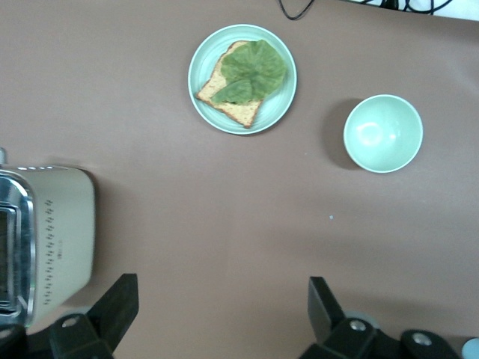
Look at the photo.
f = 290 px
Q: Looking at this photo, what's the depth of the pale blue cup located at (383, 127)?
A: Approximately 54.7 centimetres
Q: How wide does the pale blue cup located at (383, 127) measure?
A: Approximately 13.8 centimetres
